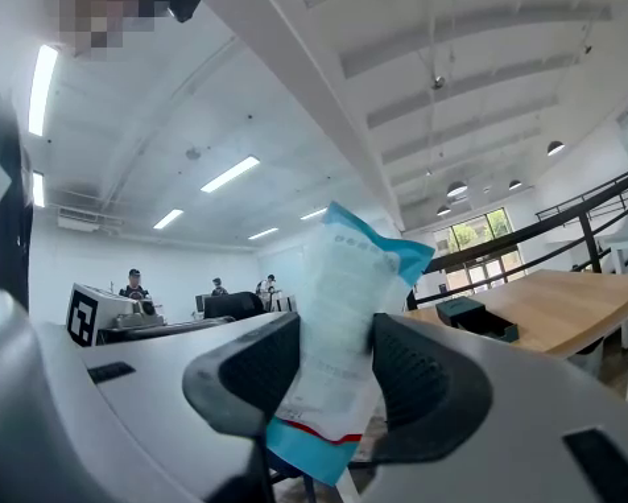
distance camera to the spot at pixel (218, 61) (metres): 1.55
camera proximity the spot at pixel (201, 116) vs the spot at pixel (459, 222): spot at pixel (201, 116)
range to the spot at pixel (153, 182) (metres): 3.66
